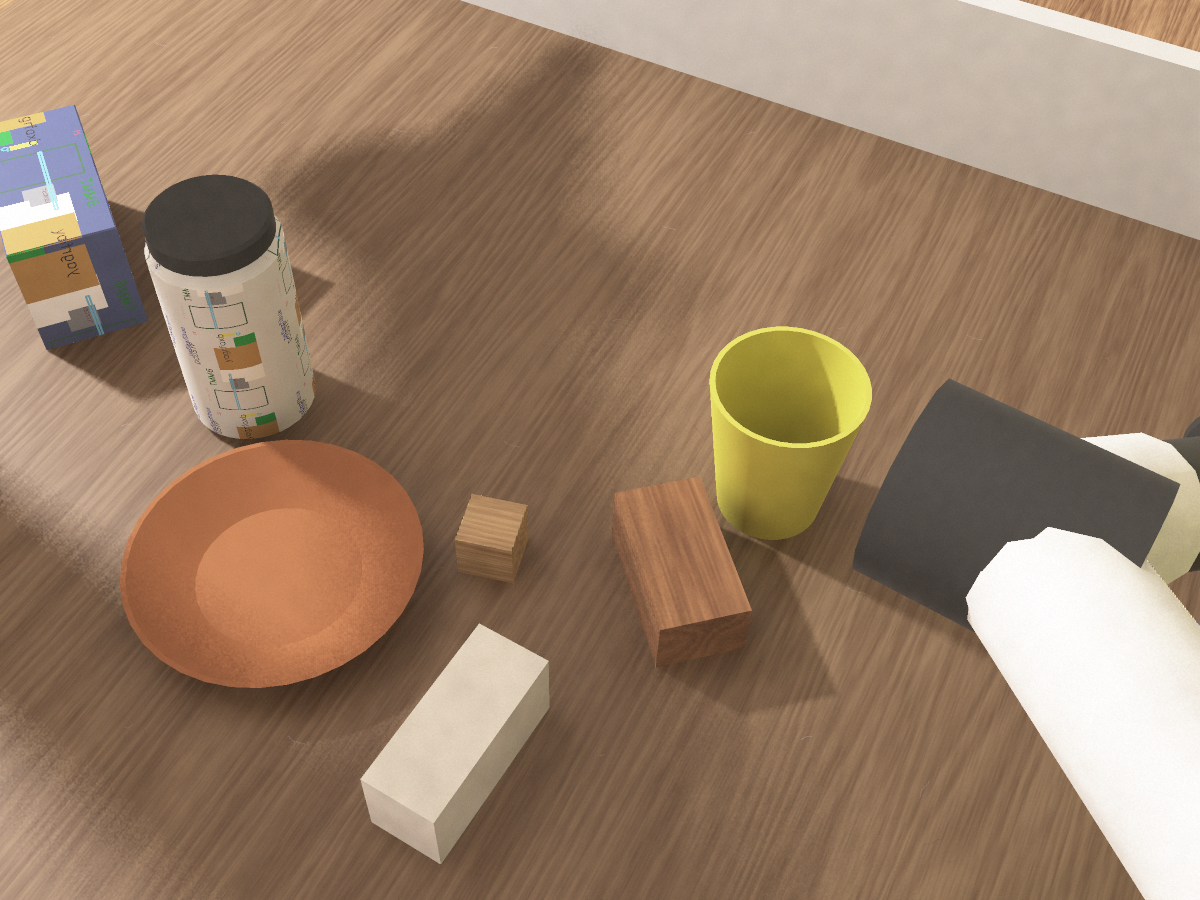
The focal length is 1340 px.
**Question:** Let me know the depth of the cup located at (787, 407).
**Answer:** I'd say 0.768 metres.

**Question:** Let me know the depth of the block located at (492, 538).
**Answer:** I'd say 0.721 metres.

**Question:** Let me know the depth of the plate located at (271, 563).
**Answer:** I'd say 0.741 metres.

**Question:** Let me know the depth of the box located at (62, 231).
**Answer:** I'd say 0.793 metres.

